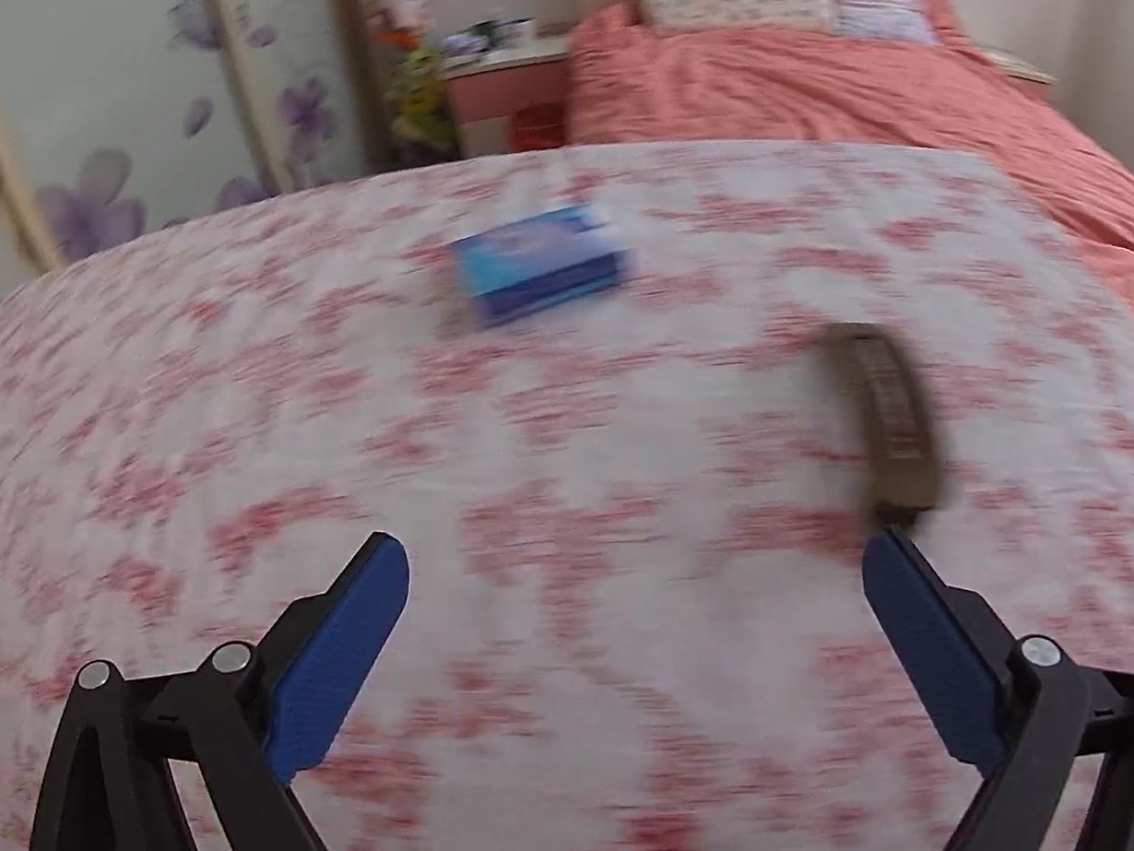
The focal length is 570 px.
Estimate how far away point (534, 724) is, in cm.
13.6
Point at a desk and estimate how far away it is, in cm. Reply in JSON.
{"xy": [180, 441], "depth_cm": 21.1}
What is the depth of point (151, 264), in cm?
34.6
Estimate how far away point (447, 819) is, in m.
0.114
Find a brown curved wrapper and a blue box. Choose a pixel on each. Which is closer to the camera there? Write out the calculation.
Brown curved wrapper: pixel (890, 413), depth ~ 17.8 cm
Blue box: pixel (541, 265), depth ~ 24.9 cm
Comparison: 17.8 < 24.9
Closer: brown curved wrapper
